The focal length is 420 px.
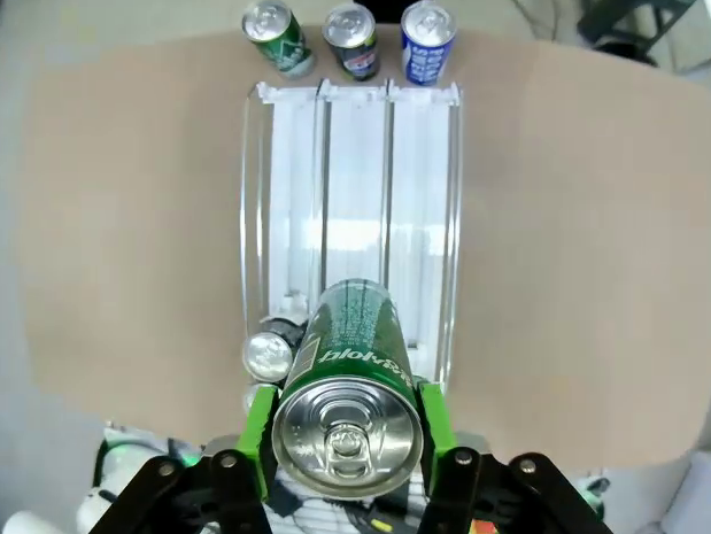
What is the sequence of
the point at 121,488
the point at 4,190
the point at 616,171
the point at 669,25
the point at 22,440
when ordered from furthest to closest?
the point at 22,440, the point at 4,190, the point at 669,25, the point at 121,488, the point at 616,171

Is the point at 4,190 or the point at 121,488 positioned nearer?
the point at 121,488

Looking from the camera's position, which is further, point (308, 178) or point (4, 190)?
point (4, 190)

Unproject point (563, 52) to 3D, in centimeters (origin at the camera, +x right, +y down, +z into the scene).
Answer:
(26.7, -27.9, 44.4)

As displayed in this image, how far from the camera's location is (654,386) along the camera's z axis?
487 mm

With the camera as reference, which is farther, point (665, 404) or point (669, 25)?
point (669, 25)

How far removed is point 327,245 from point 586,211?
12.91 inches

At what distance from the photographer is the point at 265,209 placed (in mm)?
511

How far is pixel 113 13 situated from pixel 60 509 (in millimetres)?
2716

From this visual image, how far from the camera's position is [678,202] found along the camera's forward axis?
0.451 metres

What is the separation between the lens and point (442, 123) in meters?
0.471

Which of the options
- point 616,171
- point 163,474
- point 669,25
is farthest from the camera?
point 669,25

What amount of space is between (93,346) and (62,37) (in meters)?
1.735

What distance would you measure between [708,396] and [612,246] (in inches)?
13.16

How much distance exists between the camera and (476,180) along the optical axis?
0.481m

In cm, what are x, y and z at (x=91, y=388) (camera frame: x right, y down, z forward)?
(-44.6, 20.2, 58.7)

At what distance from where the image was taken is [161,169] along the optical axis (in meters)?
0.520

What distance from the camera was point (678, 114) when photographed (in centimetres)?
43.4

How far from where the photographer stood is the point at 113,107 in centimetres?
51.5

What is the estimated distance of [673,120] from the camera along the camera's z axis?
436 millimetres

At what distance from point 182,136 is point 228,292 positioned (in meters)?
0.220

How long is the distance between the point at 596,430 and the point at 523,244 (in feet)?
0.990

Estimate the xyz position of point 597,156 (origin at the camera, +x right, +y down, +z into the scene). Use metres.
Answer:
(0.307, -0.142, 0.459)
